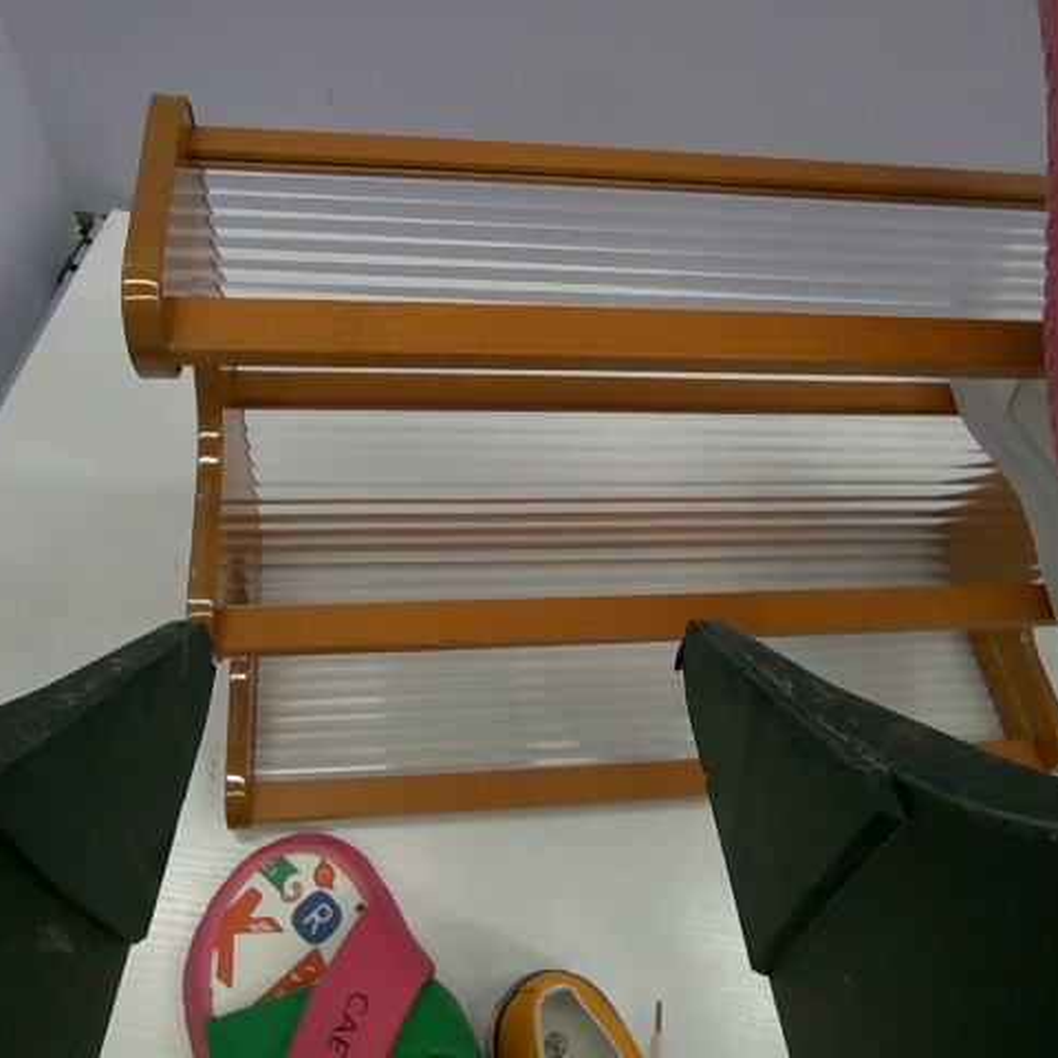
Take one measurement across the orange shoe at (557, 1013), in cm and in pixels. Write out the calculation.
Actual span ≈ 5.6 cm
Edge pixels: (497, 1013), (618, 1013)
Span in the image = 618 − 497 = 121 px
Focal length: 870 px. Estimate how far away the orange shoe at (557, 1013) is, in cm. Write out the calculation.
Distance from the camera = focal length × actual span / span in the image = 870 × 5.6 / 121 = 40.3 cm
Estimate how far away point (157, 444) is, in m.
0.571
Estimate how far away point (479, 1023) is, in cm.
42.9
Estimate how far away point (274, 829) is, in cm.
46.2
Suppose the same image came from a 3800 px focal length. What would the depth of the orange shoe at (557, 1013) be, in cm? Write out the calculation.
Distance from the camera = focal length × actual span / span in the image = 3800 × 5.6 / 121 = 175.9 cm
